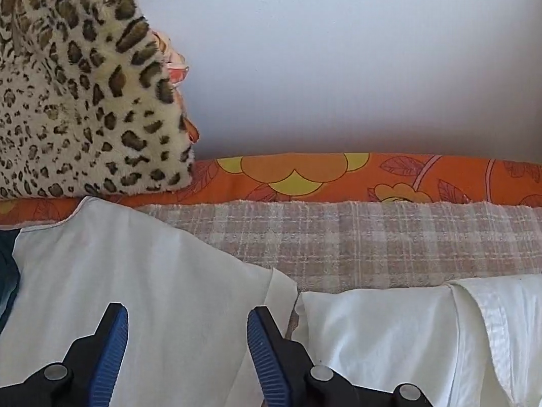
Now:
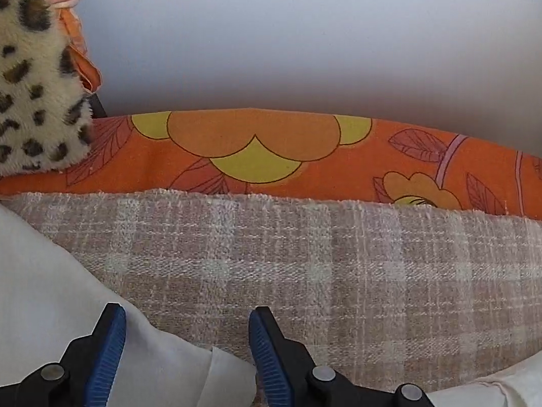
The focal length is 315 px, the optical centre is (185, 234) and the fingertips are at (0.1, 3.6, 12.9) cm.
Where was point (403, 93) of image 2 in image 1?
[397, 133]
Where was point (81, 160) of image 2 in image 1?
[187, 185]
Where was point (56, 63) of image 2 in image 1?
[177, 123]
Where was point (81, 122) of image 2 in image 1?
[189, 161]
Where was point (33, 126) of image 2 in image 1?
[160, 161]
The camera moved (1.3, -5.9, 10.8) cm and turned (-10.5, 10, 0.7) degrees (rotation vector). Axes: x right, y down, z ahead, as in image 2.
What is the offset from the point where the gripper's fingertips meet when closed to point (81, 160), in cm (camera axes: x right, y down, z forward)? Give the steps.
Same point in image 1: (187, 185)
Lens distortion: too large to triangulate
Depth ≈ 18.6 cm
Right of the camera ≈ -6.5 cm
Down from the camera ≈ -4.7 cm
From the fingertips = (right, down, depth) - fingertips = (-6.5, -4.7, 18.6) - (0.1, 3.6, 12.9) = (-6.6, -8.3, 5.7) cm
Between the fingers? no
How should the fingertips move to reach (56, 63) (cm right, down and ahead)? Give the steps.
Same point in image 1: (177, 123)
Lens distortion: too large to triangulate
Depth ≈ 13.7 cm
Right of the camera ≈ -6.7 cm
Down from the camera ≈ -8.9 cm
From the fingertips = (right, down, depth) - fingertips = (-6.7, -8.9, 13.7) - (0.1, 3.6, 12.9) = (-6.8, -12.5, 0.8) cm
Between the fingers? no
